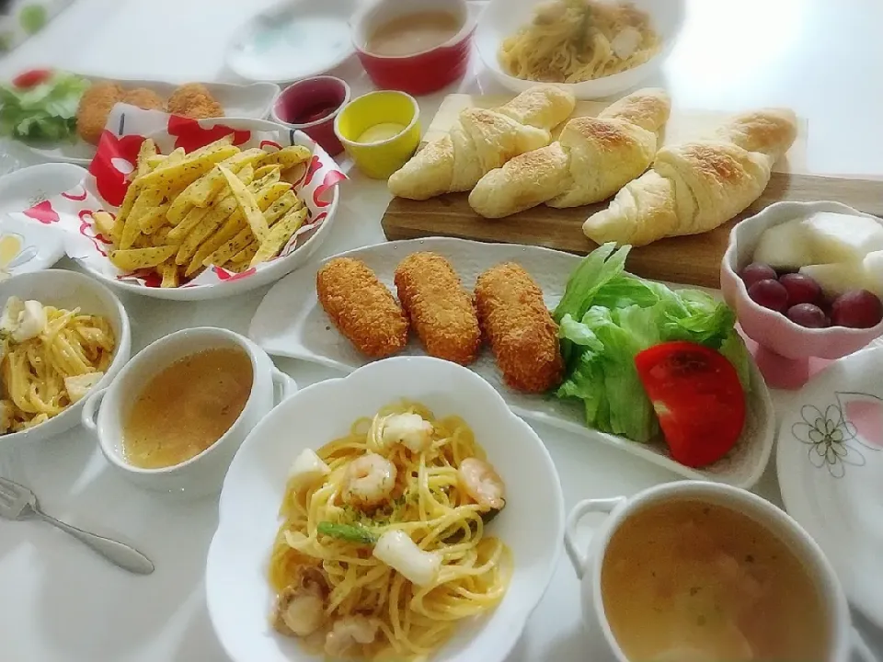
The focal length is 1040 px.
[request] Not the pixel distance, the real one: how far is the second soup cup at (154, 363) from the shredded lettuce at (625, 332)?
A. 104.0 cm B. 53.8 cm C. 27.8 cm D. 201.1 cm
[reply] C
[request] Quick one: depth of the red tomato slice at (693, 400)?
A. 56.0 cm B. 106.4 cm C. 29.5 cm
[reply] A
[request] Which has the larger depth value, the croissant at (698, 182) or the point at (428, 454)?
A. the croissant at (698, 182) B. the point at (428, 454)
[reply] A
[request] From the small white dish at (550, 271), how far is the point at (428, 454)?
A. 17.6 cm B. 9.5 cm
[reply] A
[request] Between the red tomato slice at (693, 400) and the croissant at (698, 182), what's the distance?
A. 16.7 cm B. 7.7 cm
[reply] A
